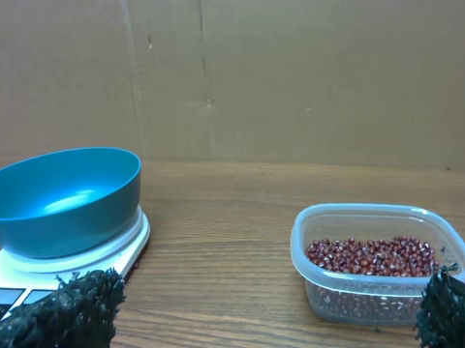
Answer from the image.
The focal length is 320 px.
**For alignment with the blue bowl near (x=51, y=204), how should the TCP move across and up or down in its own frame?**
11.2 inches to the left and 5.2 inches down

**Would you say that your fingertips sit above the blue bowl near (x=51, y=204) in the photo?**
no

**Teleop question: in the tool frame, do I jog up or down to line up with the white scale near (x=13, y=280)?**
down

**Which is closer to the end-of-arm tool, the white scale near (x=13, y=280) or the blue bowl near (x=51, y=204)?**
white scale

